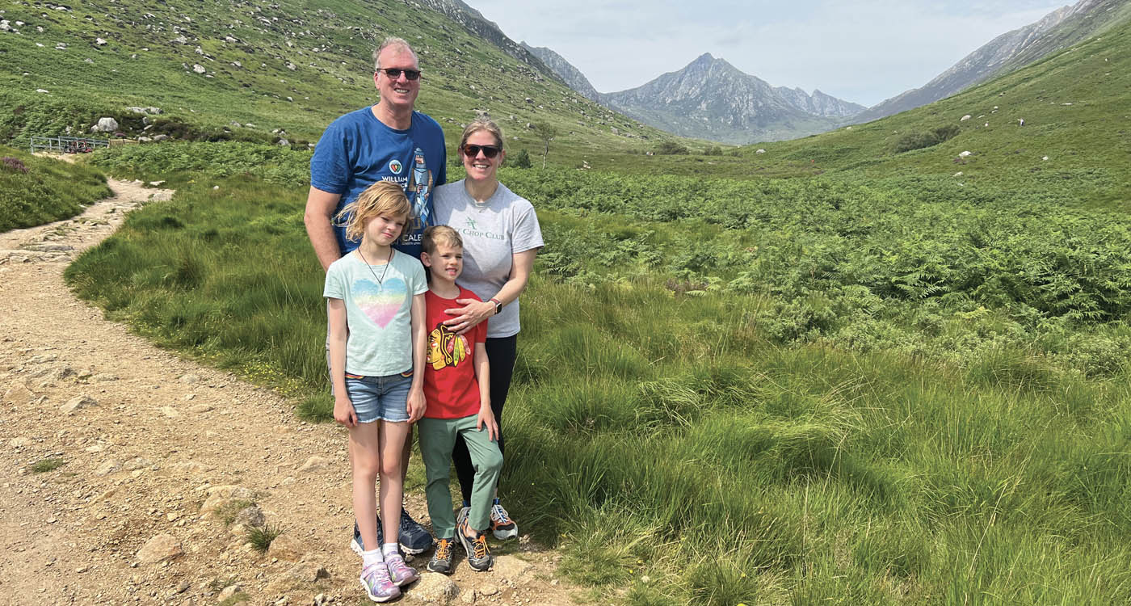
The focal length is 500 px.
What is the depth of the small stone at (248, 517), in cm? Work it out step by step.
Edges: (234, 518), (265, 518)
Physical size ~ 19.2 cm
Apparent size = 265 - 234 = 31 px
Distance from the camera = focal length * physical size / apparent size = 500 * 19.2 / 31 = 309.7 cm
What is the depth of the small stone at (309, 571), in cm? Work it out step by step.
Edges: (284, 573), (329, 573)
Physical size ~ 24.7 cm
Apparent size = 329 - 284 = 45 px
Distance from the camera = focal length * physical size / apparent size = 500 * 24.7 / 45 = 274.4 cm
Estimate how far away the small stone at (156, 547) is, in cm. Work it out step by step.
Edges: (135, 557), (181, 545)
Physical size ~ 26.6 cm
Apparent size = sqrt((181 - 135)**2 + (557 - 545)**2) = 48 px
Distance from the camera = focal length * physical size / apparent size = 500 * 26.6 / 48 = 277.1 cm
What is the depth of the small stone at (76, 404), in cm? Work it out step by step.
Edges: (59, 410), (93, 399)
Physical size ~ 31.6 cm
Apparent size = sqrt((93 - 59)**2 + (410 - 399)**2) = 36 px
Distance from the camera = focal length * physical size / apparent size = 500 * 31.6 / 36 = 438.9 cm
